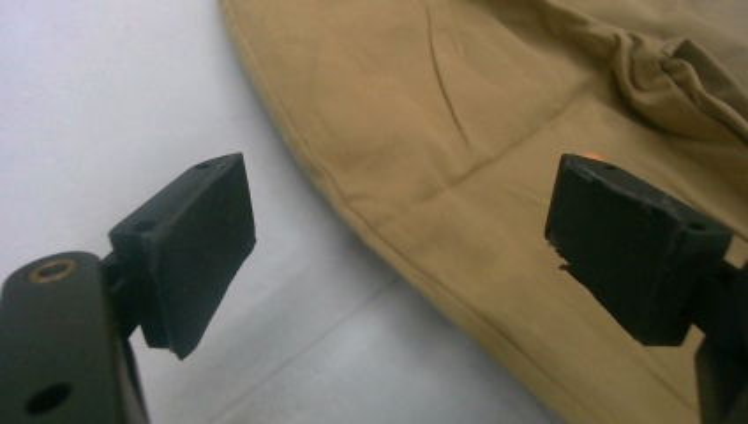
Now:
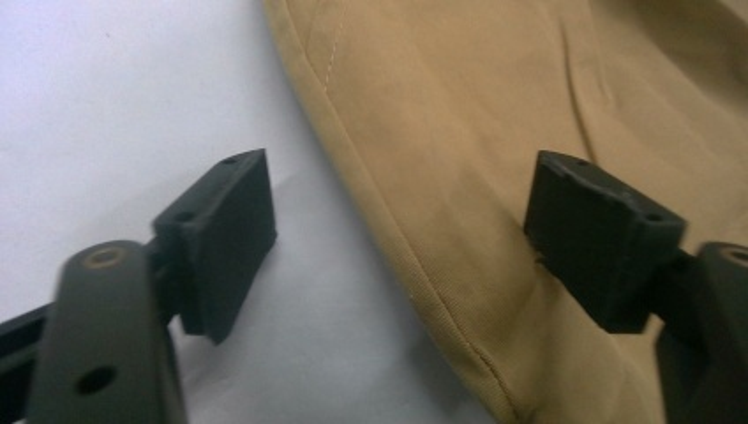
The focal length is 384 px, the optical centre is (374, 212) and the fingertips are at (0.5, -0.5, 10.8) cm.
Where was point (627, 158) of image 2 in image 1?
[467, 84]
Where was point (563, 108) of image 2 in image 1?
[425, 57]
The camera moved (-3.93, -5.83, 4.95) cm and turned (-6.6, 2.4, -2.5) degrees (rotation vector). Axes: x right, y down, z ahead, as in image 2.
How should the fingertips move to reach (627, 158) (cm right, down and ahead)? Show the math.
In image 1: (467, 84)
Lens distortion: small
With the camera's turn undone = (467, 84) rotated by (6.6, -2.4, 2.5) degrees = (461, 38)
Disparity in x = 461 - 627 = -166 px
Pixels from centre = 461 - 374 = 87 px
Depth = (focal length · move right - pixels from centre · move ahead) / disparity = (384 · (-3.93) - 87 · 4.95) / (-166) = (-1509.12 - 430.65) / (-166) = -1939.77 / (-166) = 11.7 cm
Right of the camera = (x - centre x) · depth / focal length = (627 - 374) · 11.7 / 384 = 7.7 cm
Down from the camera = (y - centre y) · depth / focal length = (158 - 212) · 11.7 / 384 = -1.6 cm
From the fingertips = (right, down, depth) - fingertips = (7.7, -1.6, 11.7) - (0.5, -0.5, 10.8) = (7.2, -1.1, 0.9) cm
Would the fingertips close on that exact spot? no
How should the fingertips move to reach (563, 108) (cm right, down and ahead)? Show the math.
In image 1: (425, 57)
Lens distortion: small
With the camera's turn undone = (425, 57) rotated by (6.6, -2.4, 2.5) degrees = (419, 6)
Disparity in x = 419 - 563 = -144 px
Pixels from centre = 419 - 374 = 45 px
Depth = (focal length · move right - pixels from centre · move ahead) / disparity = (384 · (-3.93) - 45 · 4.95) / (-144) = (-1509.12 - 222.75) / (-144) = -1731.87 / (-144) = 12.0 cm
Right of the camera = (x - centre x) · depth / focal length = (563 - 374) · 12.0 / 384 = 5.9 cm
Down from the camera = (y - centre y) · depth / focal length = (108 - 212) · 12.0 / 384 = -3.2 cm
From the fingertips = (right, down, depth) - fingertips = (5.9, -3.2, 12.0) - (0.5, -0.5, 10.8) = (5.4, -2.7, 1.2) cm
Would the fingertips close on that exact spot? no
